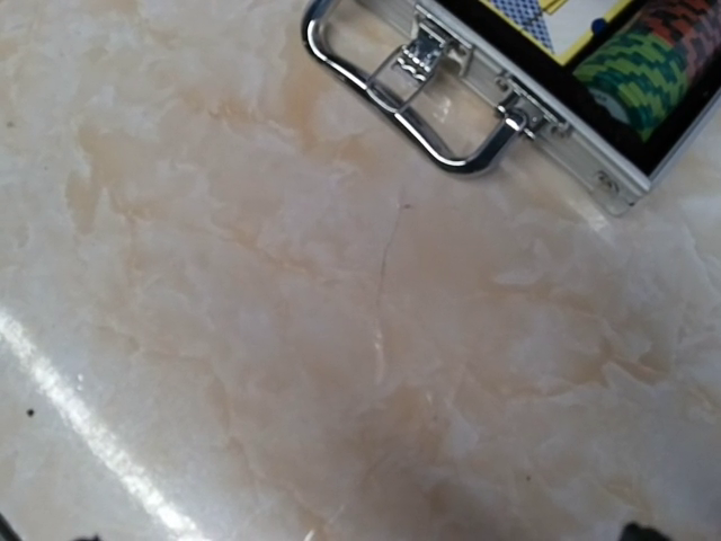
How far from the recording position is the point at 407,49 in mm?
220

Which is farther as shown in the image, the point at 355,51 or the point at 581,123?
the point at 355,51

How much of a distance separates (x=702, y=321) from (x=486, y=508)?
4.69 inches

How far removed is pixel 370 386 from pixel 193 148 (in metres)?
0.12

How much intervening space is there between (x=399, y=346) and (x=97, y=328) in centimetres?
11.7

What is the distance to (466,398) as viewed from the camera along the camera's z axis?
0.688ft

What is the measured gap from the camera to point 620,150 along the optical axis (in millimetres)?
200

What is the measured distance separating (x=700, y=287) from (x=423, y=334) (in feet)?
0.40

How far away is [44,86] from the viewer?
0.778ft

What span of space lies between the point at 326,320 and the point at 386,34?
0.13 metres

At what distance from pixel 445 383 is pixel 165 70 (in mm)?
178

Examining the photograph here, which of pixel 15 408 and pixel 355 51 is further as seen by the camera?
pixel 355 51

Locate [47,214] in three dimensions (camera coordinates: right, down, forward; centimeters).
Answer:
(-12.8, -2.4, 22.3)

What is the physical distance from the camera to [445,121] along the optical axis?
0.773ft

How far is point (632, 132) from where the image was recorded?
20.0cm

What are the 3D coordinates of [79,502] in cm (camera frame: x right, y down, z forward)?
(-10.4, 8.7, 19.6)

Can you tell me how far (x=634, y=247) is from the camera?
225mm

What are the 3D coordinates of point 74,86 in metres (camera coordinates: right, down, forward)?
(-0.126, -0.083, 0.237)

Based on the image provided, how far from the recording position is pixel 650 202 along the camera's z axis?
230 mm

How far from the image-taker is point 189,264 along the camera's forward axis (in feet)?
0.72
